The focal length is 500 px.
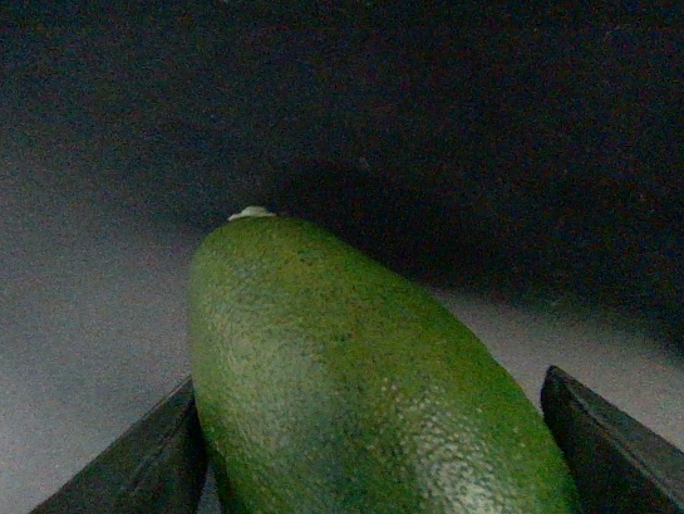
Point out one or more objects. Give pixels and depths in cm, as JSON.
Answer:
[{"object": "dark green avocado", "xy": [365, 402], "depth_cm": 6.6}]

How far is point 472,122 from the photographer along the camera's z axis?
0.422ft

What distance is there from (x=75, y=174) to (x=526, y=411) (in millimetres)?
111

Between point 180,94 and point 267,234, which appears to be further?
point 180,94

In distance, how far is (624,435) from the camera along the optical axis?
76 millimetres

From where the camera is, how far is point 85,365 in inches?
4.38

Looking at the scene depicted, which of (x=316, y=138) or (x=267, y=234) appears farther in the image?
(x=316, y=138)

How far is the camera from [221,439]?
7.4cm

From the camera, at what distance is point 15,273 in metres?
0.114

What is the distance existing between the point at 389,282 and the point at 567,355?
0.196 ft

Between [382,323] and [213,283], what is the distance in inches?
1.17

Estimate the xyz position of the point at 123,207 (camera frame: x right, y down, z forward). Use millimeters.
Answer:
(-52, -12, 118)

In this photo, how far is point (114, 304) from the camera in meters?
0.113

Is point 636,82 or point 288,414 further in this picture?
point 636,82

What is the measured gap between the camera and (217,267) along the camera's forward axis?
85 millimetres

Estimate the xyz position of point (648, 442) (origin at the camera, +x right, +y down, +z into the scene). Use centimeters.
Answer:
(4.5, 2.7, 7.4)

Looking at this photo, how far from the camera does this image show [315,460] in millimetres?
65

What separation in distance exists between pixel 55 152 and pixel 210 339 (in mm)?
74
